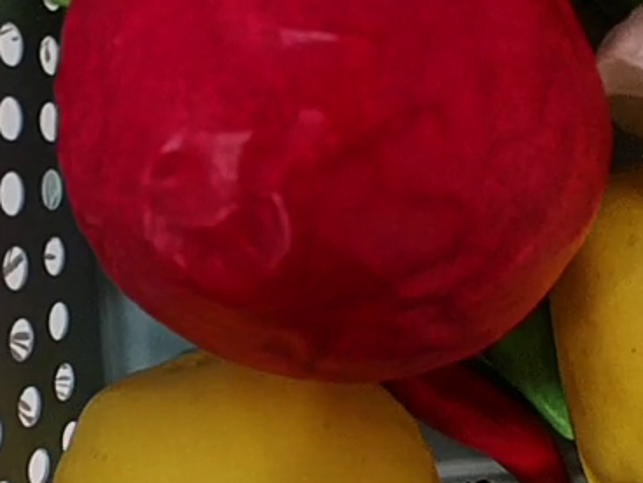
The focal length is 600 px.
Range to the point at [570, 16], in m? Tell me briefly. From the viewpoint of this photo, the point at [570, 16] is 0.061 metres away.
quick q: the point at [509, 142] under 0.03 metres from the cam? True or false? False.
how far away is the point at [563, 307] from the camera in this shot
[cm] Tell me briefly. From the viewpoint of this photo, the point at [563, 307] is 11.1 centimetres away.
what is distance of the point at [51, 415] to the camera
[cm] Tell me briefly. The point at [51, 415] sits 11.9 centimetres from the camera.
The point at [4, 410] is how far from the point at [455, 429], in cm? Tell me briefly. The point at [455, 429] and the point at [4, 410] sit about 9.5 centimetres from each other.
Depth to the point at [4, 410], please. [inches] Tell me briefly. The distance between the lens and the point at [4, 410] is 4.0 inches.
